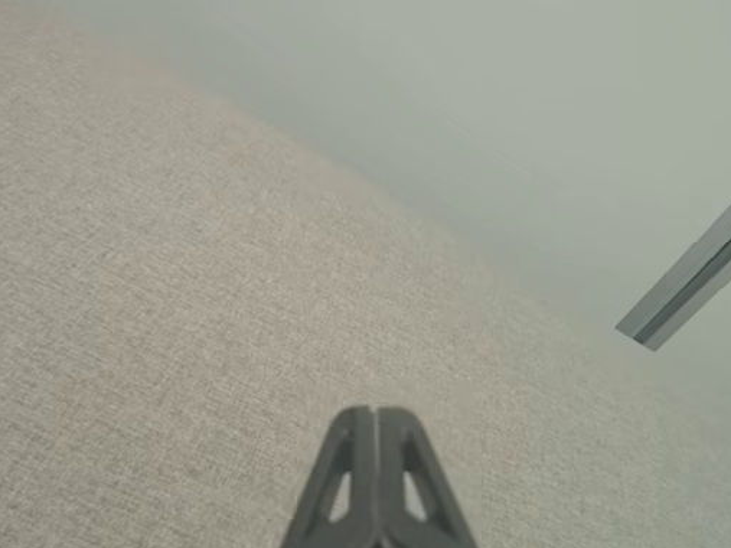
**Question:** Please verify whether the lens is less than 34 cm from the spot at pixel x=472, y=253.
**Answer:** no

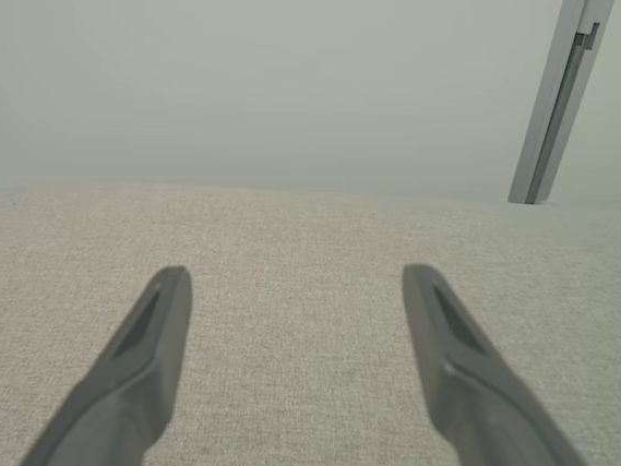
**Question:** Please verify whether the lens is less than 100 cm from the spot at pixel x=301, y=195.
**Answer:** yes

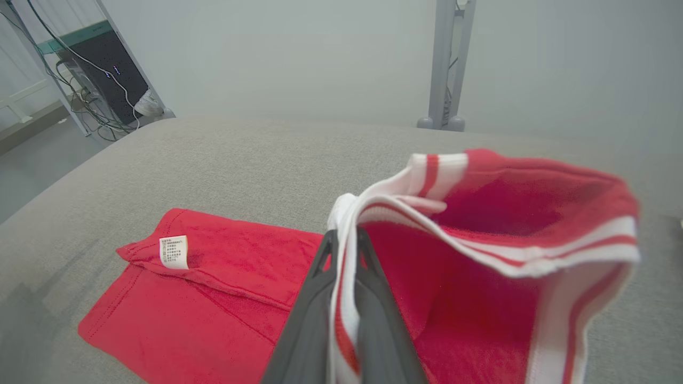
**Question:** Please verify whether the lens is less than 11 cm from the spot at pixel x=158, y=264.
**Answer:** no

